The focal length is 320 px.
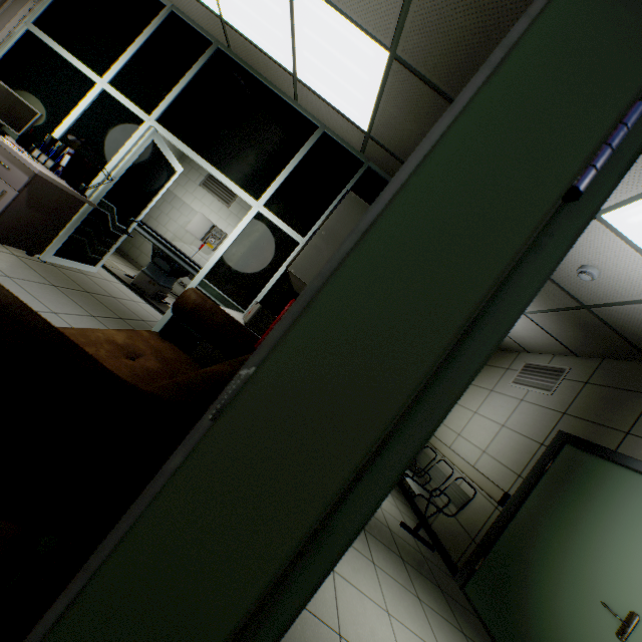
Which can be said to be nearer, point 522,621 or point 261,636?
point 261,636

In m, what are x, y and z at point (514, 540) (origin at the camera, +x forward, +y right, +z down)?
(3.50, 2.10, 2.39)

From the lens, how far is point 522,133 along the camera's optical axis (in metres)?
0.48

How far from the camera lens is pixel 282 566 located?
441mm

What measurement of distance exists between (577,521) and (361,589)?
2313 mm

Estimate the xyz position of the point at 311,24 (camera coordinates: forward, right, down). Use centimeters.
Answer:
(273, -8, -253)

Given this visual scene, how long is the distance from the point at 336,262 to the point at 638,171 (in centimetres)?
262

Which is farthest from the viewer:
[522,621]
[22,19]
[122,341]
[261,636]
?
[22,19]

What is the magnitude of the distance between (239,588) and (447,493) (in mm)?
5137

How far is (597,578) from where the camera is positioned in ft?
8.78

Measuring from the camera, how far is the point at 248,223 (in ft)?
12.3

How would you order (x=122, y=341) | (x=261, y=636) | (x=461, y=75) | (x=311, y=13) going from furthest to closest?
1. (x=311, y=13)
2. (x=461, y=75)
3. (x=122, y=341)
4. (x=261, y=636)

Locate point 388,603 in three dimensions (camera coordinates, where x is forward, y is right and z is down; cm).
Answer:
(239, 51, 211)

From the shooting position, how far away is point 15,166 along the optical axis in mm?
2945

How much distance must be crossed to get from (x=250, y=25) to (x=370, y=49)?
154cm

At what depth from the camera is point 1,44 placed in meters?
3.66

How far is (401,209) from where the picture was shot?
0.47 metres

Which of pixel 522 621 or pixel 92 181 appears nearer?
pixel 522 621

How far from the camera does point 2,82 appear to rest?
3424 mm

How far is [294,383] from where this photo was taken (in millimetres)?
452

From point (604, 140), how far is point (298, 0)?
323 cm

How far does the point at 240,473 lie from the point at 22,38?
19.4ft

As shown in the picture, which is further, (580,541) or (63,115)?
(63,115)
